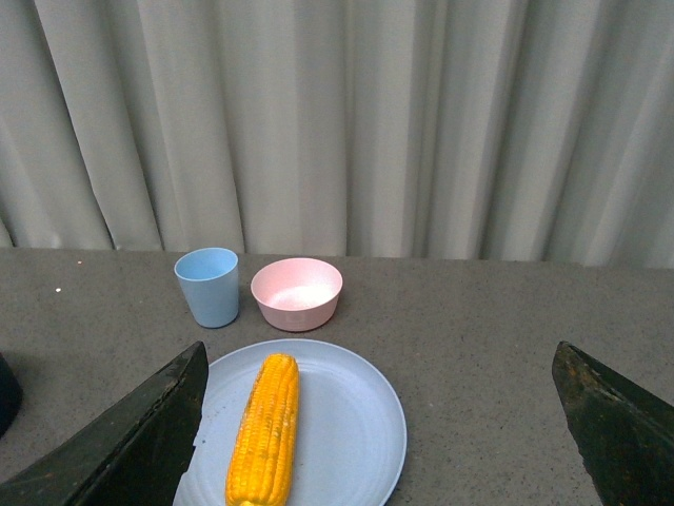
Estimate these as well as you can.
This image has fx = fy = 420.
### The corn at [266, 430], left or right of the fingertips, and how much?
6.7 cm to the left

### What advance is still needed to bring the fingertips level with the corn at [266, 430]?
15.2 cm

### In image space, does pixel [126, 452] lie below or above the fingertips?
below

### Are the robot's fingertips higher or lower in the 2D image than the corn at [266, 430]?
higher

